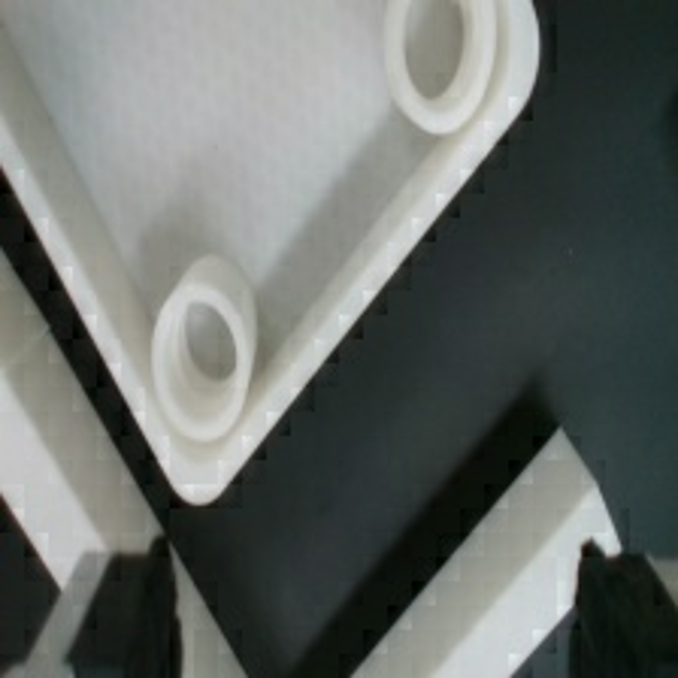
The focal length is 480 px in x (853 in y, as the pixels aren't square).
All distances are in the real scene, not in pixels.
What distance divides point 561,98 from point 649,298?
63mm

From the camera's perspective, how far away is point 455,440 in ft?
0.673

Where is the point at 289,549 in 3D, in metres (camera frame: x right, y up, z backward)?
(-0.024, -0.053, -0.210)

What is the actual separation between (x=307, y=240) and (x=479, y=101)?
7.0 cm

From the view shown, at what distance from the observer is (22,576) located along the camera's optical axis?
20.5 cm

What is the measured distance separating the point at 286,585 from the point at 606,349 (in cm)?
14.9

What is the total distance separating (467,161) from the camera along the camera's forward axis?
15.6cm

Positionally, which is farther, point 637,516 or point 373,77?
point 637,516

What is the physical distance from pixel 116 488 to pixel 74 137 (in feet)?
0.249

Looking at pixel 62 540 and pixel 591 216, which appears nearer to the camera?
pixel 62 540

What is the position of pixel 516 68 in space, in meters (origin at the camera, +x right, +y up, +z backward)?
(0.054, 0.047, -0.151)

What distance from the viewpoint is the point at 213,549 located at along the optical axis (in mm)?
208

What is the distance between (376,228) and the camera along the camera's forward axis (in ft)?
0.590

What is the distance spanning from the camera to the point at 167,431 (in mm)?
170

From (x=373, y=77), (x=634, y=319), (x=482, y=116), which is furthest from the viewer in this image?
(x=634, y=319)

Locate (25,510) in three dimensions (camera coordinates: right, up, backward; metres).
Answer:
(-0.112, -0.035, -0.168)

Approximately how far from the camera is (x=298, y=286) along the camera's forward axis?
0.618 ft

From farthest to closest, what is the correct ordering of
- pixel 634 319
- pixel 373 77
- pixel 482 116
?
pixel 634 319, pixel 373 77, pixel 482 116

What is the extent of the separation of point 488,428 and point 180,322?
12.8 cm

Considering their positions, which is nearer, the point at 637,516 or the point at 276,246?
the point at 276,246

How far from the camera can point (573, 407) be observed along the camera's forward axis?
0.675 feet

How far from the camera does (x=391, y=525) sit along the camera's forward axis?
21.0 cm

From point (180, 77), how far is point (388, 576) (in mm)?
145
